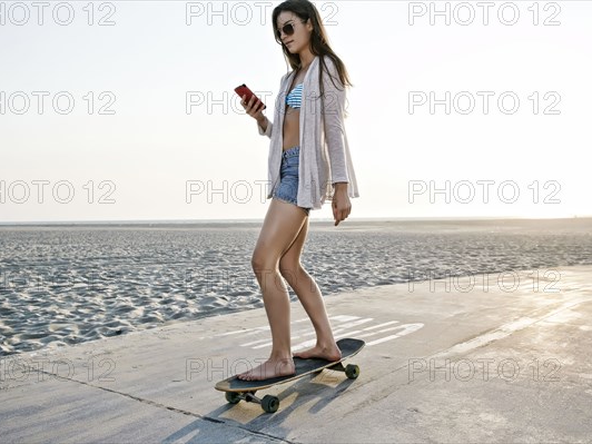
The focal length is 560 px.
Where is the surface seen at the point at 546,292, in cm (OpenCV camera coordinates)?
(368, 103, 821)

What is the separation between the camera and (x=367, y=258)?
56.0 ft

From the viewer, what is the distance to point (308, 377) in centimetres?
383

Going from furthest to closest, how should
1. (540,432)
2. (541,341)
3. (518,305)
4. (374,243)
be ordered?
(374,243) > (518,305) > (541,341) > (540,432)

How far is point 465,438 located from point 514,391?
0.92 m

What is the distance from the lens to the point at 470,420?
10.00 ft

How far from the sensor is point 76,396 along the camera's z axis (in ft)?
11.4

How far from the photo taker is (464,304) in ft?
23.2

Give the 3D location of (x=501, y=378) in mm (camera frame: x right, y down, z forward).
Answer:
(1391, 1063, 3792)

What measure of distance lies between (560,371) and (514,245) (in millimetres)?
22576

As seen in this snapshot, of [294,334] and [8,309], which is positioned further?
[8,309]

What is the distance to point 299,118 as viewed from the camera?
3395 millimetres

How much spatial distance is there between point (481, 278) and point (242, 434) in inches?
332

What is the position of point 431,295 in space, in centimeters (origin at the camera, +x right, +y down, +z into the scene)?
(194, 106, 804)

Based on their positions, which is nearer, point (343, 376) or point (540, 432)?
point (540, 432)

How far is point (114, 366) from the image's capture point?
422 centimetres

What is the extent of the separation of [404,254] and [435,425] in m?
16.6

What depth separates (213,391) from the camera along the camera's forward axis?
3.58 metres

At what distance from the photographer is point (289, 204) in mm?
3344

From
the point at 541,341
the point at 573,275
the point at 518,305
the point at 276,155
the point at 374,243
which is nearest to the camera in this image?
the point at 276,155

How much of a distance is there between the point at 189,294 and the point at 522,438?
684 centimetres

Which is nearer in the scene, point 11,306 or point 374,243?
point 11,306

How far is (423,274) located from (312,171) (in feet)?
31.3
